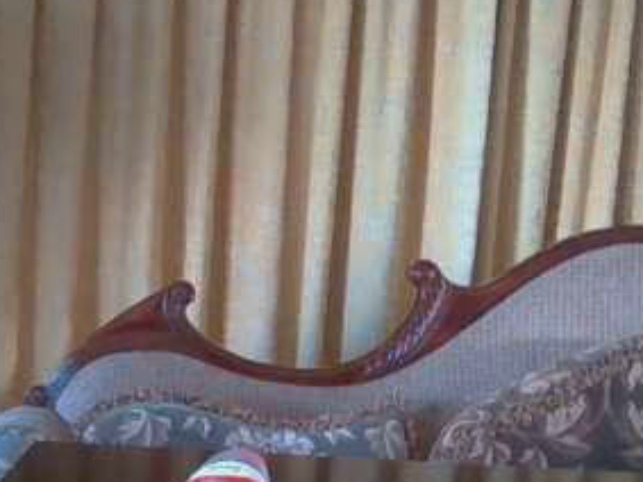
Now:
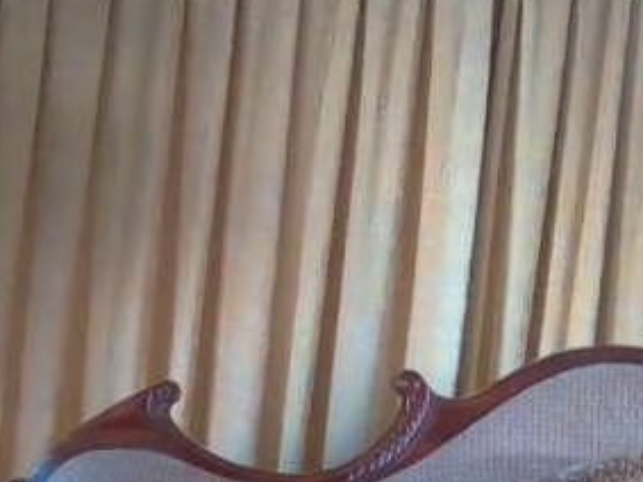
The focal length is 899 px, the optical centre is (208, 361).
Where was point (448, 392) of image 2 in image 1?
[464, 280]
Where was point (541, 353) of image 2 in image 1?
[558, 237]
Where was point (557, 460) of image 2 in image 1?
[574, 343]
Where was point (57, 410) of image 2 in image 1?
[74, 316]
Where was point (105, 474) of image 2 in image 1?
[124, 376]
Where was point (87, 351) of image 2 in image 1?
[100, 257]
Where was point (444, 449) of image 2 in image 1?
[460, 337]
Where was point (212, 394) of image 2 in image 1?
[227, 293]
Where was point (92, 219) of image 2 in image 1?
[97, 123]
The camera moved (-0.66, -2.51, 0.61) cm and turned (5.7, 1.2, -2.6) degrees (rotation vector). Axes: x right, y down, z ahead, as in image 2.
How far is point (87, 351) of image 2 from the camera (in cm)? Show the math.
Same point in image 1: (100, 257)
Lens distortion: small
Without the rotation = (100, 257) rotated by (-5.7, -1.2, 2.6) degrees = (84, 342)
Parallax in y = 342 - 351 = -9 px, too small to triangulate
Estimated depth ≈ 261.7 cm
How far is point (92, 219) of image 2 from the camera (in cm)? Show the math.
Same point in image 1: (97, 123)
Lens distortion: small
Without the rotation = (97, 123) rotated by (-5.7, -1.2, 2.6) degrees = (89, 211)
Parallax in y = 211 - 219 = -8 px, too small to triangulate
Estimated depth ≈ 259.2 cm
